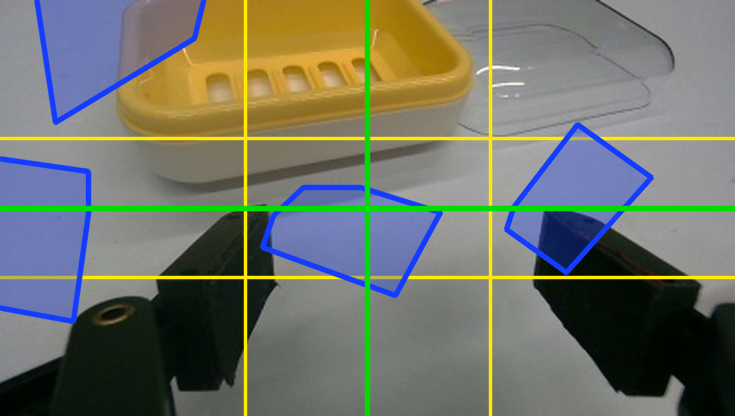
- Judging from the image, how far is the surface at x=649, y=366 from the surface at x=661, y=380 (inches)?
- Around 0.2 inches.
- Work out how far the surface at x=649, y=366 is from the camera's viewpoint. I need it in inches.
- Depth: 2.9 inches.
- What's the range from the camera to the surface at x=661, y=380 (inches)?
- Close to 3.0 inches.
